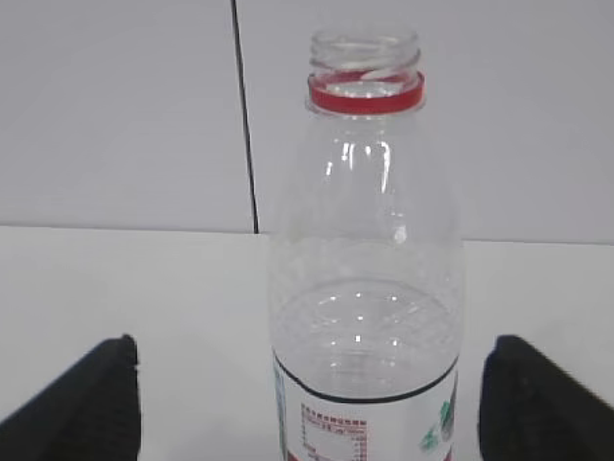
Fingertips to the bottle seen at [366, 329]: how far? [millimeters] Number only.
72

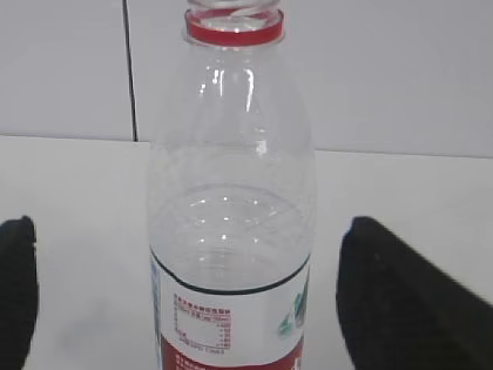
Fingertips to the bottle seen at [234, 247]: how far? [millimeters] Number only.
76

